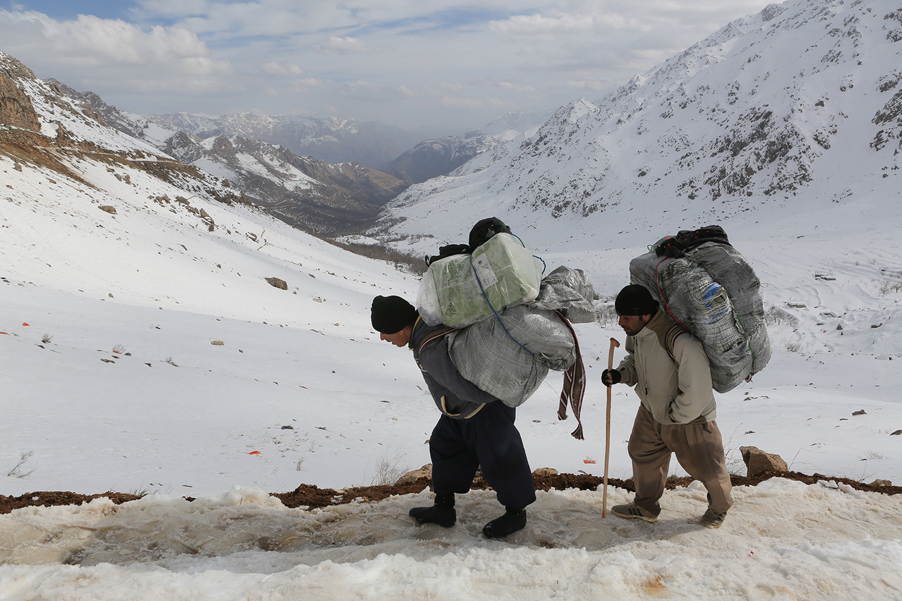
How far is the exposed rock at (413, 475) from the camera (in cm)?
408.2
